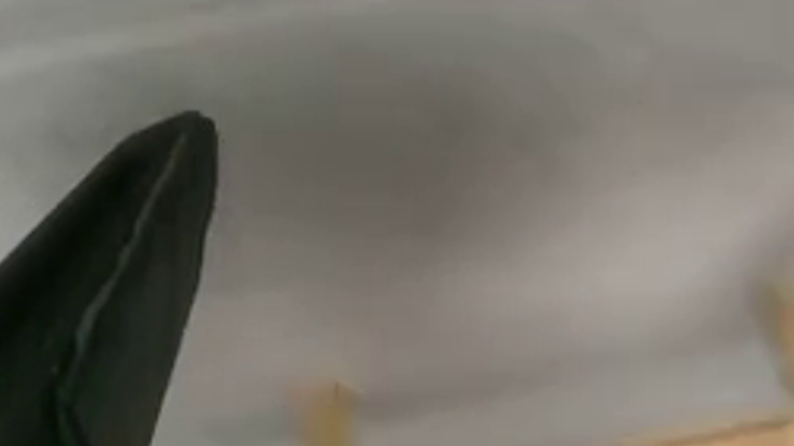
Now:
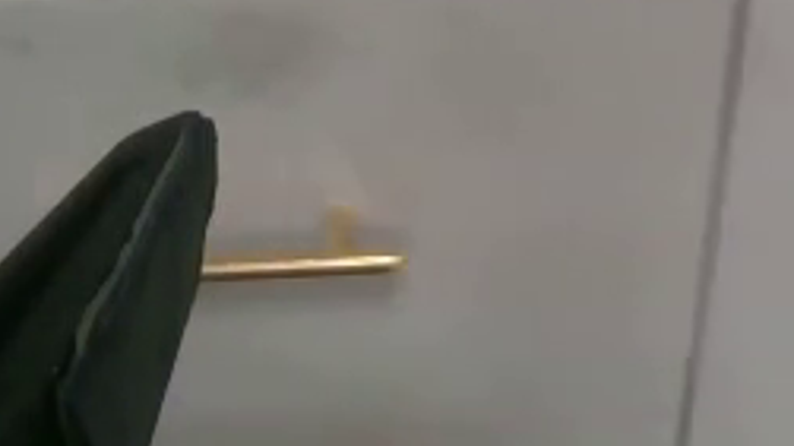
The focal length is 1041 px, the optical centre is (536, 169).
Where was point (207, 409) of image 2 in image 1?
out of view
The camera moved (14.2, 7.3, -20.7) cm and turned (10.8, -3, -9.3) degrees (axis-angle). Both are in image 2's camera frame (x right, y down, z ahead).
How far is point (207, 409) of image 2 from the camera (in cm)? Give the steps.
Same point in image 1: out of view, so can't triangulate
Estimated depth ≈ 52.2 cm
